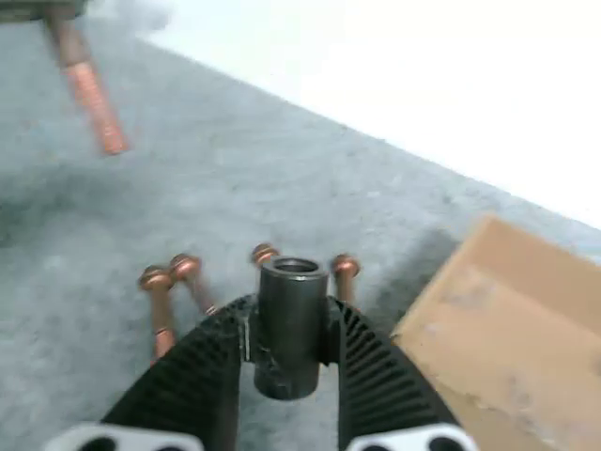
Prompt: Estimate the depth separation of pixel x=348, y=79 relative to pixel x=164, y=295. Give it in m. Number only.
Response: 0.262

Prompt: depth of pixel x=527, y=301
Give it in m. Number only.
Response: 0.323

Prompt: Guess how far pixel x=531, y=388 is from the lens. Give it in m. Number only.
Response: 0.256

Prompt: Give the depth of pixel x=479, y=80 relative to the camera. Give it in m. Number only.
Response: 0.441

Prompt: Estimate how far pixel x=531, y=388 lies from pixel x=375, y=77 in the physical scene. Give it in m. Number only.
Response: 0.367

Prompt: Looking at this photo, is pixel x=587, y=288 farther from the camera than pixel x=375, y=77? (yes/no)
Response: no

